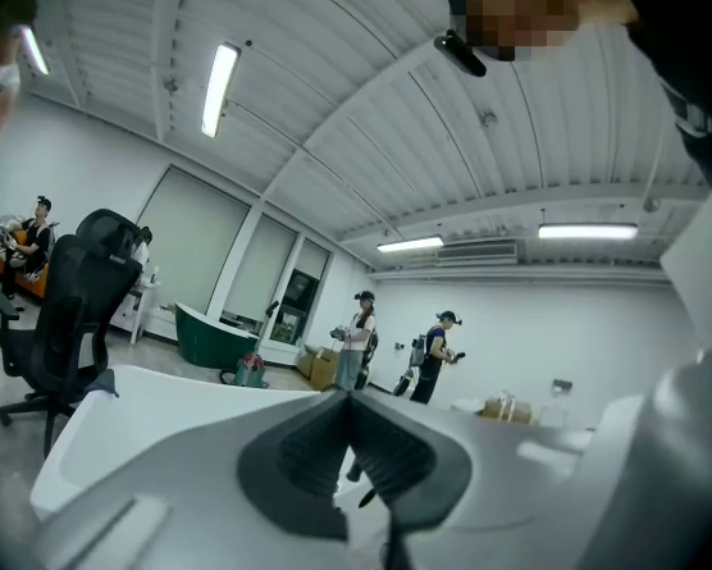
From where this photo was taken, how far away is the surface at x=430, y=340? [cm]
approximately 216.1 centimetres

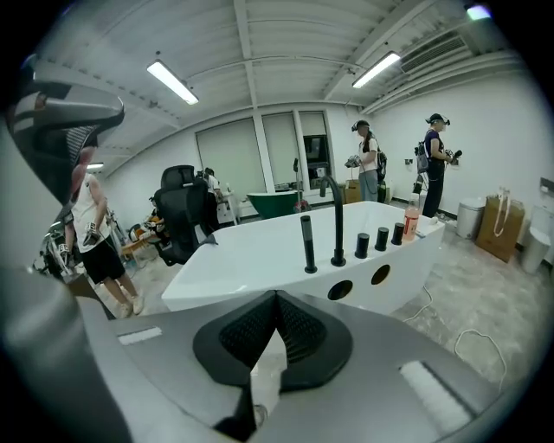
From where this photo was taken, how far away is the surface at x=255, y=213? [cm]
approximately 330.3 centimetres

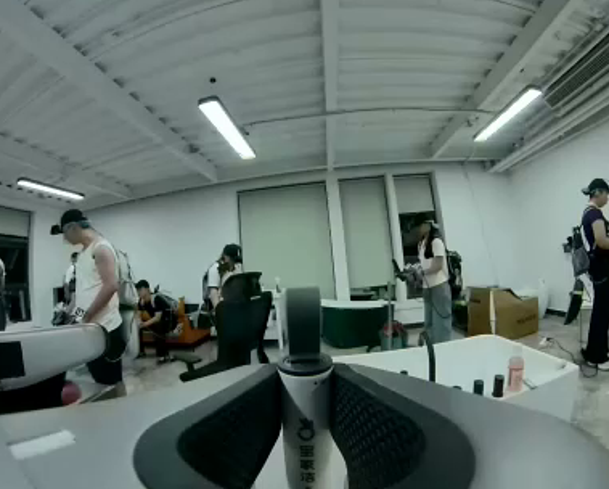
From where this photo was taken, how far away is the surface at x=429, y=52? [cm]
approximately 161.0 centimetres

